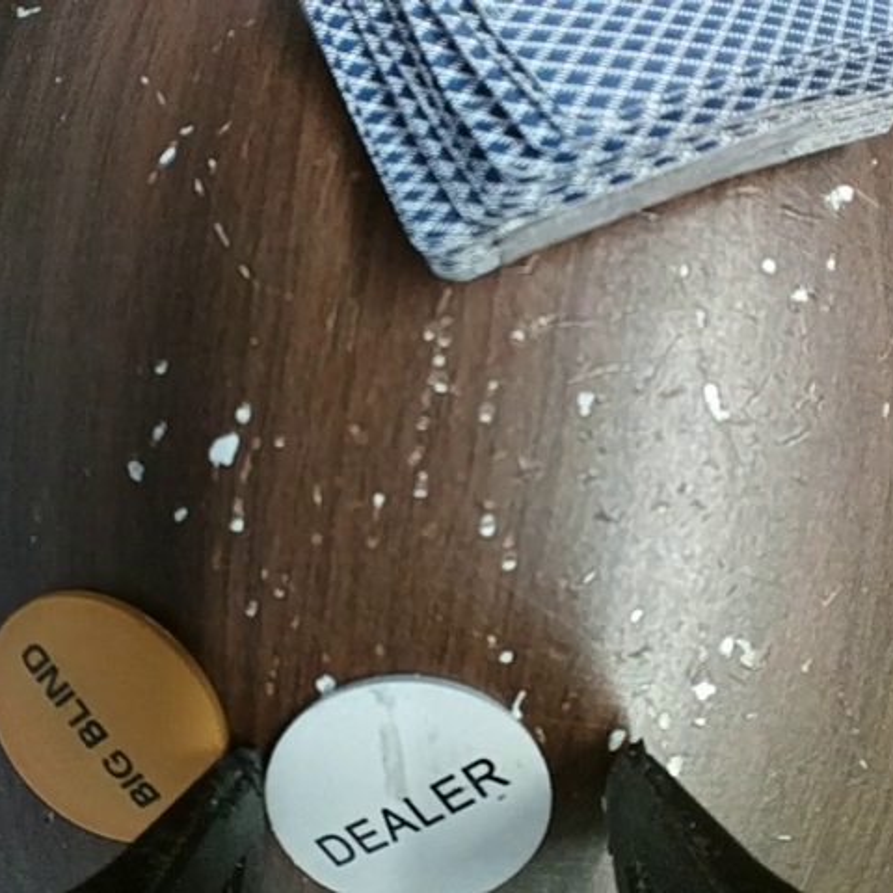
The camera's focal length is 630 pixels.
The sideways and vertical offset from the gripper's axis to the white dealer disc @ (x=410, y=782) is 0.004 m left and 0.003 m up.
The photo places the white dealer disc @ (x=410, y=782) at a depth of 0.091 m.
